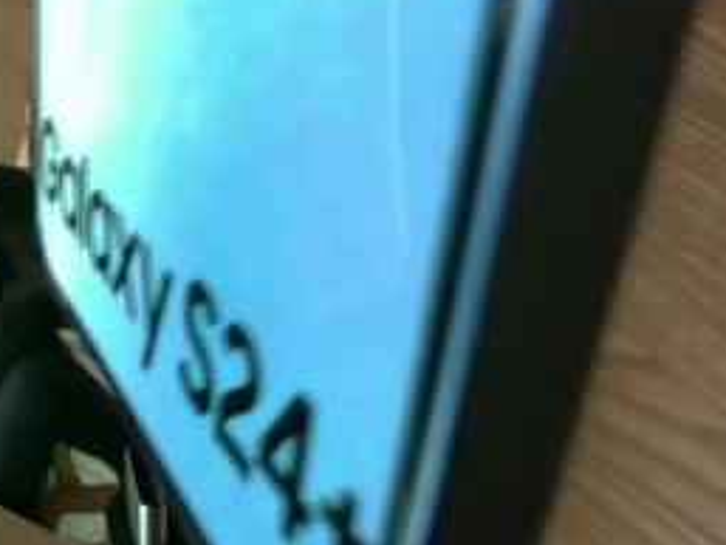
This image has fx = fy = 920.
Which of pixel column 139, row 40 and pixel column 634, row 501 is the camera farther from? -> That's pixel column 634, row 501.
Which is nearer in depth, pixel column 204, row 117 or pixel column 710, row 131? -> Pixel column 204, row 117 sits closer.
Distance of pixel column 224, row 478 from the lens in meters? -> Estimated at 0.059 metres.
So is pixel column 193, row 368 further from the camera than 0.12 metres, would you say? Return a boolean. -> False
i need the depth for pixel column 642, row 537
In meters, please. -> Depth: 0.365 metres.
